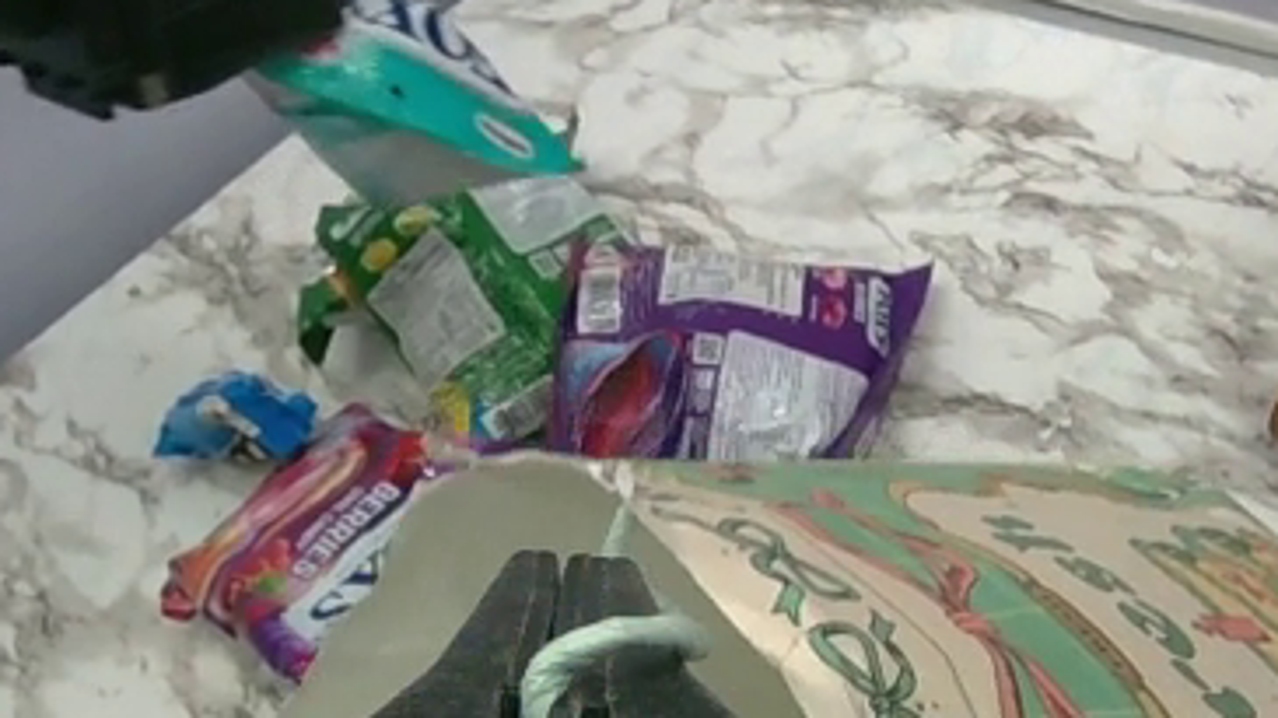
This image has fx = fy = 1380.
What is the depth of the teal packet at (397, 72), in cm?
47.2
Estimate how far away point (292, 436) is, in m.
0.59
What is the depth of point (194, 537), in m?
0.64
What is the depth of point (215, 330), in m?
0.74
